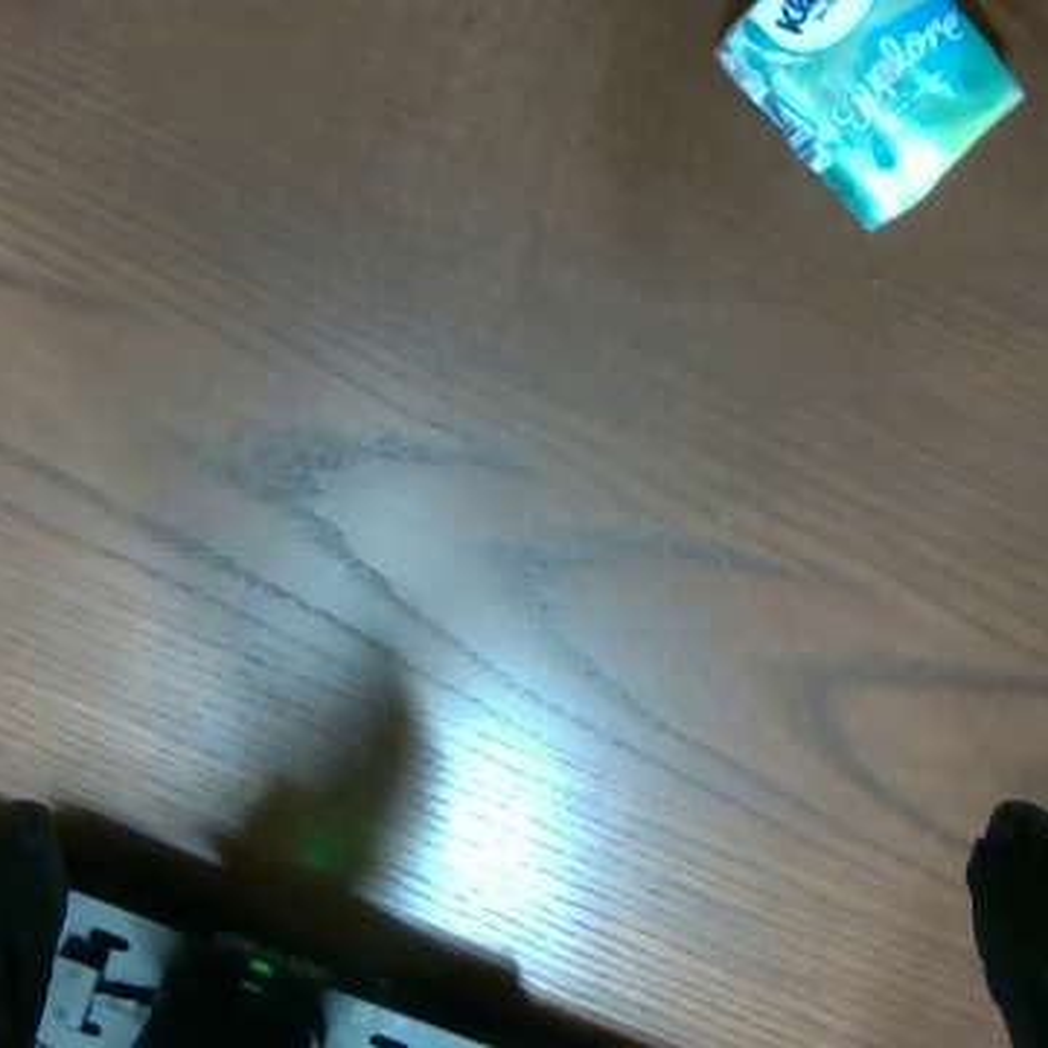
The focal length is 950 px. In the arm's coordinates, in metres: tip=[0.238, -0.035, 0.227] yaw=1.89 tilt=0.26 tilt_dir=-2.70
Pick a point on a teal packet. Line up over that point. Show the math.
Teal packet: at (880, 82)
Where the gripper would land: (525, 485)
Offset right in the picture ≈ 0.099 m
Offset up in the picture ≈ 0.125 m
Picture right, in the arm's axes = (cos(yaw), sin(yaw)) = (cos(1.89), sin(1.89)) = (-0.314, 0.949)
Picture up, in the arm's axes = (-sin(yaw), cos(yaw)) = (-0.949, -0.314)
Move = offset right × picture right + offset up × picture up = 0.099 × (-0.314, 0.949) + 0.125 × (-0.949, -0.314) = (-0.150, 0.055) m
New position = tip + move = (0.238, -0.035) + (-0.150, 0.055) = (0.088, 0.020) m
Length of the move = √((-0.150)² + 0.055²) = 0.160 m
Lined up before moving (within 0.02 m)? 0.160 ≥ 0.02, so no
